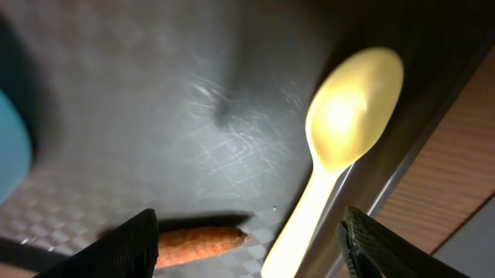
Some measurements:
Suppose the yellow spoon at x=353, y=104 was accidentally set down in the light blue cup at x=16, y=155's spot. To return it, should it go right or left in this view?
right
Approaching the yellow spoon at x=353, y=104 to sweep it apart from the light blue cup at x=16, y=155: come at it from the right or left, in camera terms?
left
